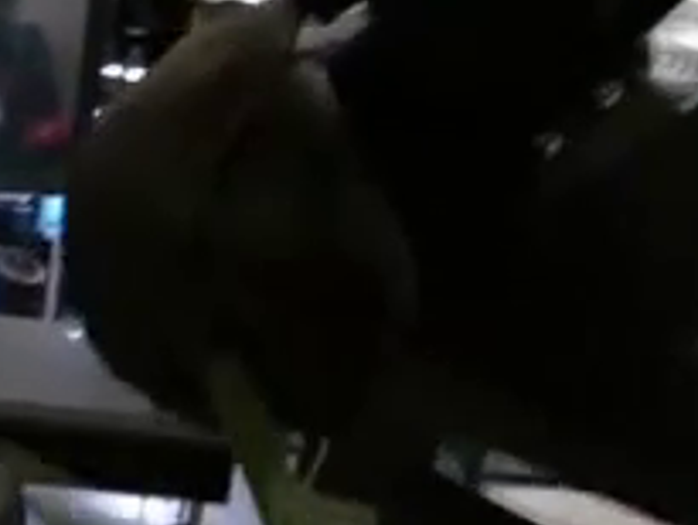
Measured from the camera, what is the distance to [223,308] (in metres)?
0.12

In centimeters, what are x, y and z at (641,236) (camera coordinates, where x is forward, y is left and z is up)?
(12.4, -2.9, 0.2)

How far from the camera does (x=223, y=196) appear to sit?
12.3 cm

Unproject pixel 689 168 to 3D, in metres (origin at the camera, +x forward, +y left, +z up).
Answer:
(0.126, -0.034, 0.010)

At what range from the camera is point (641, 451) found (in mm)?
121

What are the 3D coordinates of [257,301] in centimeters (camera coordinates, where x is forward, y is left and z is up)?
(12.3, 1.0, -0.4)

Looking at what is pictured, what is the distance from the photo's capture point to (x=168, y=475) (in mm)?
800

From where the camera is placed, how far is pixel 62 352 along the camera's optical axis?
1.01m

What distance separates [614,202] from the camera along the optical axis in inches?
4.92

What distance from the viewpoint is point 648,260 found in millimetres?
124

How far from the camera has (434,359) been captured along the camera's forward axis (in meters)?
0.12

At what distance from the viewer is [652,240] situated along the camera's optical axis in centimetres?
12.4
